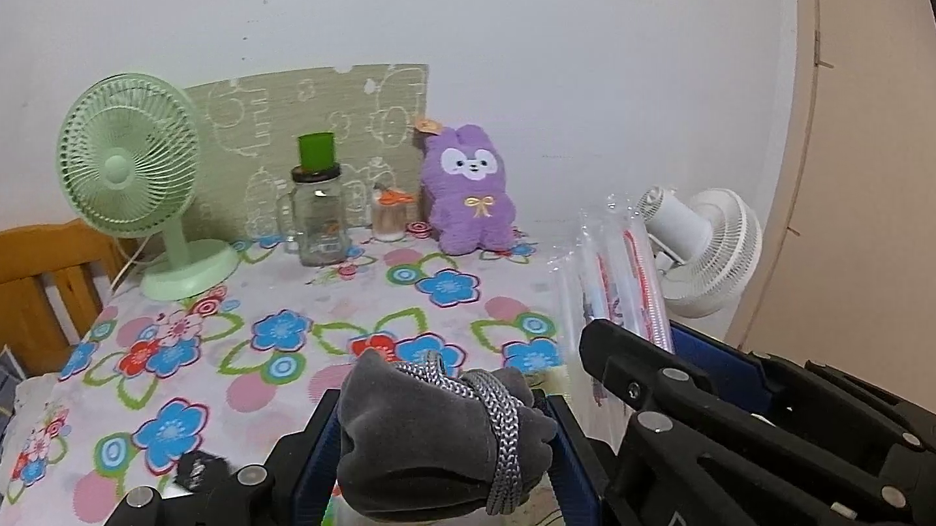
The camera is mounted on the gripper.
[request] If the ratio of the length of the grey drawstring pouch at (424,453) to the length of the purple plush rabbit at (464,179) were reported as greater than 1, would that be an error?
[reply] Yes.
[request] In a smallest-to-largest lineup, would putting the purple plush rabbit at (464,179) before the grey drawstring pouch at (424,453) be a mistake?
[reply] Yes.
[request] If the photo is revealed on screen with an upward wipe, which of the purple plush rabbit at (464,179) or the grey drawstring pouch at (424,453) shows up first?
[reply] The grey drawstring pouch.
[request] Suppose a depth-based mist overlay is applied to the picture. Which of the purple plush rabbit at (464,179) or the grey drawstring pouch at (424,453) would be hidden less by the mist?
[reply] The grey drawstring pouch.
